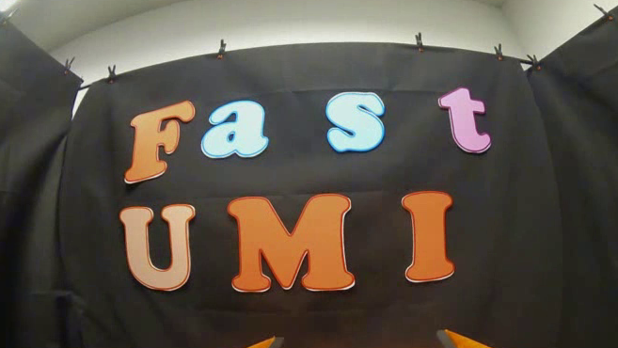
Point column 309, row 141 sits 102.3 centimeters from the camera.
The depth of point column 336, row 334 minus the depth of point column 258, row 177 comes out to -17.5 centimeters.
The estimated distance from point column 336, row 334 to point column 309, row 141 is 72.6 centimeters.
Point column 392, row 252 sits 87.9 centimeters from the camera.
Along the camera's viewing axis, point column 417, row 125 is 101.3 centimeters out.
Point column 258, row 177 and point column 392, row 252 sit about 51.0 centimeters from each other.
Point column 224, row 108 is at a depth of 110.6 centimeters.
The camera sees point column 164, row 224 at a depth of 95.9 centimeters.
